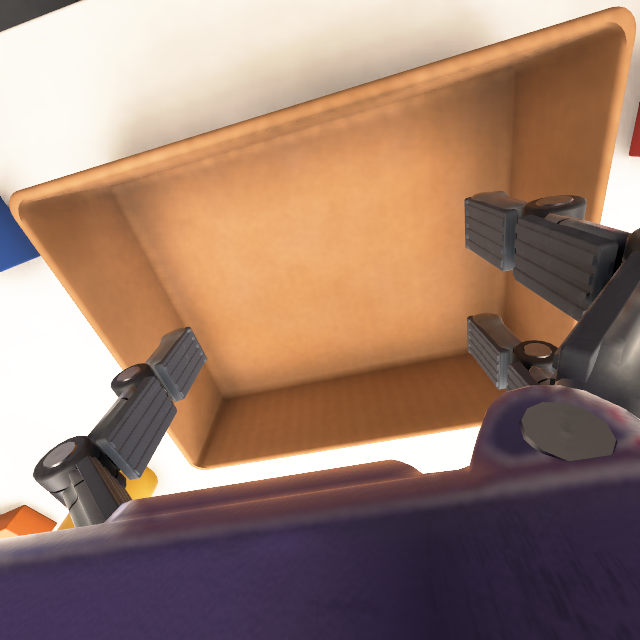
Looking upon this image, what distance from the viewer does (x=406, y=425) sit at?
21.7cm

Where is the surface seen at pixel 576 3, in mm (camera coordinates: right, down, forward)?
(134, -166, 163)

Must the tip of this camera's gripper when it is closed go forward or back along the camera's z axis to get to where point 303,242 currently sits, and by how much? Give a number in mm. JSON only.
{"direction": "forward", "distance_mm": 75}

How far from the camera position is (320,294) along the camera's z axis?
24.2cm

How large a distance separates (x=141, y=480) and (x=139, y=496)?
1.6 cm

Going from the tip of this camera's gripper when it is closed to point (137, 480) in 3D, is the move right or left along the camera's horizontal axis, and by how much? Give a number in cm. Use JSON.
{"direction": "left", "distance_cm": 20.1}

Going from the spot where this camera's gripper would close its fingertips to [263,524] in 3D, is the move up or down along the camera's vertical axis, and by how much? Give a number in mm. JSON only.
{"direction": "down", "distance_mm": 22}

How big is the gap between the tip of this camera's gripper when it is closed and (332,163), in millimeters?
109

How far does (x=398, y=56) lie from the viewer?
17.5 centimetres

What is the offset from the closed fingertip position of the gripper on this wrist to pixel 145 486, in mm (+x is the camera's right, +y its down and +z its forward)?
(-195, 186, 197)

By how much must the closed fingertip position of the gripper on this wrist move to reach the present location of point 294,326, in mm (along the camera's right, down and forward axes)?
(-24, 8, 109)

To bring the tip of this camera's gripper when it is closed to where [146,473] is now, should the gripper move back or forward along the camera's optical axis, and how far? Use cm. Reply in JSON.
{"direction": "forward", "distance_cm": 20.4}

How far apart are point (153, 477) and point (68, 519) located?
0.079 meters

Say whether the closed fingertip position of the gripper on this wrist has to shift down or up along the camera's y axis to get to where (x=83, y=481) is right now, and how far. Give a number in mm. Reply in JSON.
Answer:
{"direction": "down", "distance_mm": 45}

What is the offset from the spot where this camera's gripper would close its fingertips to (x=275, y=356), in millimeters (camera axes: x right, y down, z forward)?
(-41, 34, 125)

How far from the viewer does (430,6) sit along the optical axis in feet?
0.540

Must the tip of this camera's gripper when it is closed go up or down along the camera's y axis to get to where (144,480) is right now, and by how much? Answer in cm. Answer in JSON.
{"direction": "down", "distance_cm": 18.0}

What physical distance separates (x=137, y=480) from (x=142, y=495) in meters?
0.017

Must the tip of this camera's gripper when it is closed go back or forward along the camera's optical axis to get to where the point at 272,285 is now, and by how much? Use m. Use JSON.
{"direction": "forward", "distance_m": 0.091}

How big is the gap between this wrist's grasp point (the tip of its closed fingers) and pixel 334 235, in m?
0.092
